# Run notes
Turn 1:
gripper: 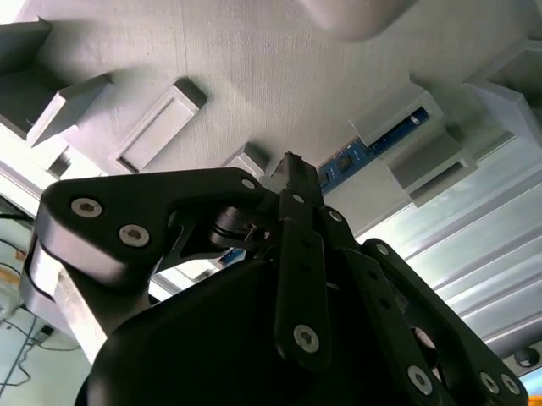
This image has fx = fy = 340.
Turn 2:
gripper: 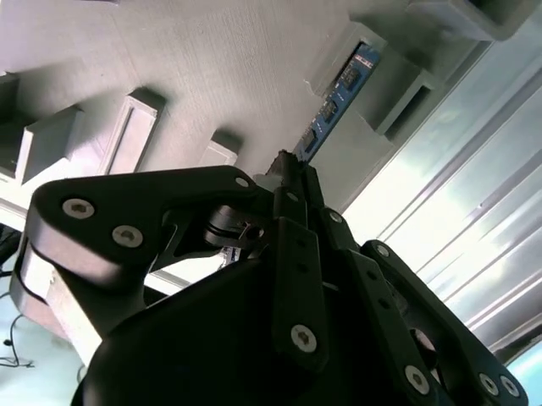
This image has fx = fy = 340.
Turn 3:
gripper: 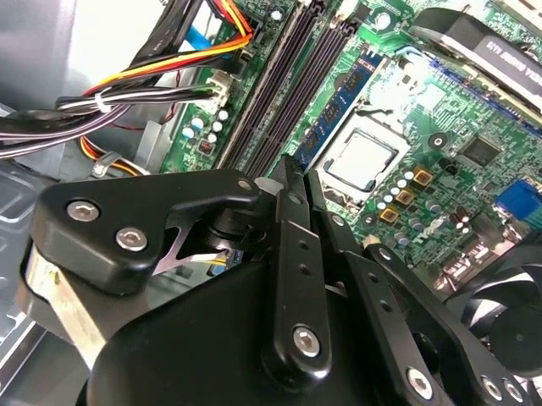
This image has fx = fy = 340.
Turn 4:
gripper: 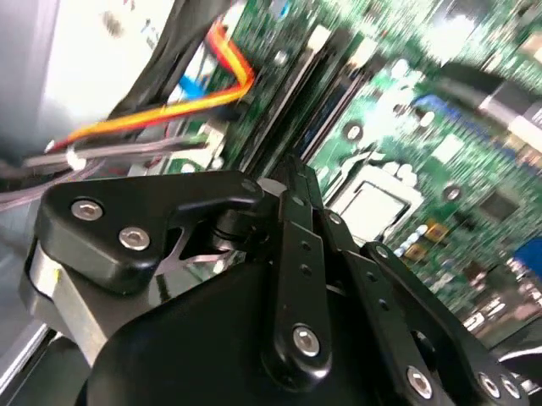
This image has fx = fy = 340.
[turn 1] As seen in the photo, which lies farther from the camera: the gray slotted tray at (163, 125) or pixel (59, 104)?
That's the gray slotted tray at (163, 125).
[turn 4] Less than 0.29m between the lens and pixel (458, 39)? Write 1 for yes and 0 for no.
1
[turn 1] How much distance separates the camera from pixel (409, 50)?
It's about 0.159m away.
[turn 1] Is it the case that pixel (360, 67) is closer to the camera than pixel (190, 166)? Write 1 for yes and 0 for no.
1
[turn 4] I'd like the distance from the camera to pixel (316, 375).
About 0.060m.
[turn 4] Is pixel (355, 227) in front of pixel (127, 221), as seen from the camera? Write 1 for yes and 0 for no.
0
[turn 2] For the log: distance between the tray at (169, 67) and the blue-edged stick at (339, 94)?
It's about 0.088m.
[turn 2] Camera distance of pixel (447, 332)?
About 0.096m from the camera.
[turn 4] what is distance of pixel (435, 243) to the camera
Maybe 0.221m.
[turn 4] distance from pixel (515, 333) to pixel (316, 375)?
My estimate is 0.190m.
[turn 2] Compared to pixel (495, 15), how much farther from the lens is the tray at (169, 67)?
Depth difference is 0.042m.
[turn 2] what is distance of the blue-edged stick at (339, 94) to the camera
About 0.151m from the camera.
